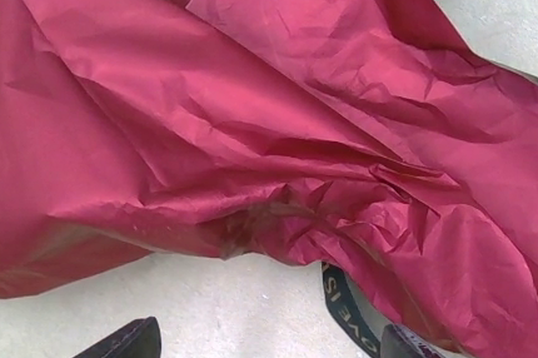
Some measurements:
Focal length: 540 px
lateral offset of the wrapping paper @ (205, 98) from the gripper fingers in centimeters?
Left: 2.8 cm.
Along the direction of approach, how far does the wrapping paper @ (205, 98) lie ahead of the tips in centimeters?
About 10.0 cm.
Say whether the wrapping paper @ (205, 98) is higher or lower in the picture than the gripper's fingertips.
Higher.
